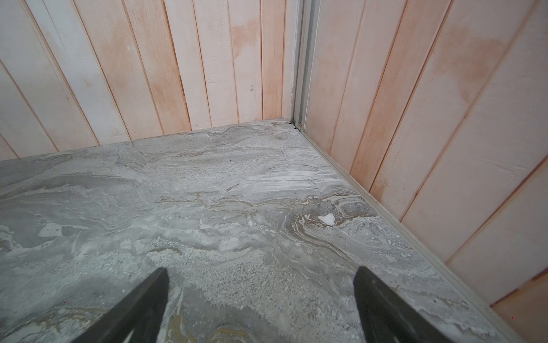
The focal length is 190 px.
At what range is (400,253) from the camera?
215 millimetres

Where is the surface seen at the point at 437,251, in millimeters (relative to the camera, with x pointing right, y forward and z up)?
(243, 262, -106)

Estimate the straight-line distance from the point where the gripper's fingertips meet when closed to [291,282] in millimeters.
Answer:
120

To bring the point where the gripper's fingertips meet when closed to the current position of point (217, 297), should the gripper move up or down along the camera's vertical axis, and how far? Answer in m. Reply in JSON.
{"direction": "down", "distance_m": 0.066}

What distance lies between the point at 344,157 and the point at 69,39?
55.8cm

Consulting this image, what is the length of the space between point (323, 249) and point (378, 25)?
0.317m

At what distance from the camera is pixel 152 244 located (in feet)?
0.751

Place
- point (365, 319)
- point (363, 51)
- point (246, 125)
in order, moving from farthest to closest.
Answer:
point (246, 125) > point (363, 51) > point (365, 319)

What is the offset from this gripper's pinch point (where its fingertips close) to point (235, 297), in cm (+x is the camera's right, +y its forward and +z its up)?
(-2.3, 9.0, -6.6)

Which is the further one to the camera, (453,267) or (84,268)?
(453,267)

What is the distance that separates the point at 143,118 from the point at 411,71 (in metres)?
0.502

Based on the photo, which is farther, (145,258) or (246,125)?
(246,125)

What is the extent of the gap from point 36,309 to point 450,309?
38.4cm

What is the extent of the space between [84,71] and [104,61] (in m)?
0.042

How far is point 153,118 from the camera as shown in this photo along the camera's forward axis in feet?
1.445

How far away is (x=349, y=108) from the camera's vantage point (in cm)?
37.1

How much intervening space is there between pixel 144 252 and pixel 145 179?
0.453ft

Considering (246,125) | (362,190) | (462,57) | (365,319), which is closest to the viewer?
(365,319)

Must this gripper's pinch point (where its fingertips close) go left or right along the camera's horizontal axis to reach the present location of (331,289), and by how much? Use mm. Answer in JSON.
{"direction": "right", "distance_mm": 71}

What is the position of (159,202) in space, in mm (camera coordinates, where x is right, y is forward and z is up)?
(-148, 281, -47)

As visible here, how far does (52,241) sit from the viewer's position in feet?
0.767

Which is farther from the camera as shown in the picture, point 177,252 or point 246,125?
point 246,125

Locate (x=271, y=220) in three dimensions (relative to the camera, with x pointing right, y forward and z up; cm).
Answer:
(1.4, 25.3, -6.4)

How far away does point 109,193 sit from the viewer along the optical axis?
0.298m

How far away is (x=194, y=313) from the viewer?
0.573ft

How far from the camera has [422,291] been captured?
185 mm

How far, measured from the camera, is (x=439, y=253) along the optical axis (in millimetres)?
260
